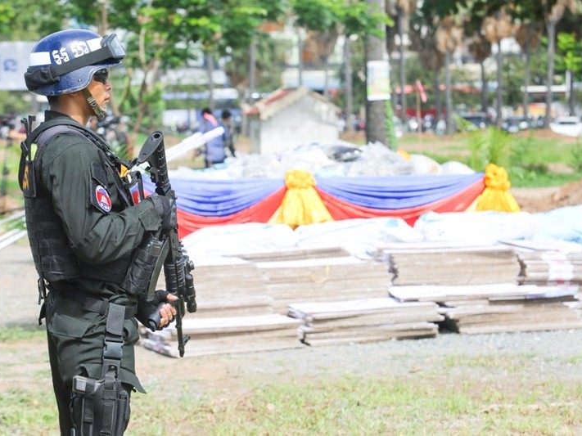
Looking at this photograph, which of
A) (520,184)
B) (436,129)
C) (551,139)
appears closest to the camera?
(520,184)

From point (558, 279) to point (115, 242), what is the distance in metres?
5.64

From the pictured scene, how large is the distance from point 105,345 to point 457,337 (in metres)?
4.81

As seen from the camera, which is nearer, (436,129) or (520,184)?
(520,184)

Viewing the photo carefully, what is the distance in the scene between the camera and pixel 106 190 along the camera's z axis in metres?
3.39

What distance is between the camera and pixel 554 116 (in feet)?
259

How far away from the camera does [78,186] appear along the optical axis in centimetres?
330

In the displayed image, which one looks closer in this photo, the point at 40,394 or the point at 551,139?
the point at 40,394

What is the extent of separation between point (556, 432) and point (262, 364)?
2389 millimetres

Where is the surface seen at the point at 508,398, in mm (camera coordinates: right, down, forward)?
(1265, 1051, 6049)

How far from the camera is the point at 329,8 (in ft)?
69.1

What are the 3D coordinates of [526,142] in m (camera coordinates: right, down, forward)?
(5.55, -1.77, 24.50)

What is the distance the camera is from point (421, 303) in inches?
309

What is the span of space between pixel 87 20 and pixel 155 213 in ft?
51.9

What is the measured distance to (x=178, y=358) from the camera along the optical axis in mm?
7354

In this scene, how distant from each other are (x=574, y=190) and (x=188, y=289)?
1548 cm

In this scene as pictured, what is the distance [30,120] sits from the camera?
3809 mm

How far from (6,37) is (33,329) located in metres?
31.7

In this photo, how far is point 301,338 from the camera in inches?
303

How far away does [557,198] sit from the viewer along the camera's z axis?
59.0ft

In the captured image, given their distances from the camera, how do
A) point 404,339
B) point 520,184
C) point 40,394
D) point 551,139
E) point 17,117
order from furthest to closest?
1. point 17,117
2. point 551,139
3. point 520,184
4. point 404,339
5. point 40,394

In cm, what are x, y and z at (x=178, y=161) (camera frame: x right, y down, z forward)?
(-410, -205, 3780)

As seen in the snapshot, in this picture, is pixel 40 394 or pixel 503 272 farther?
pixel 503 272
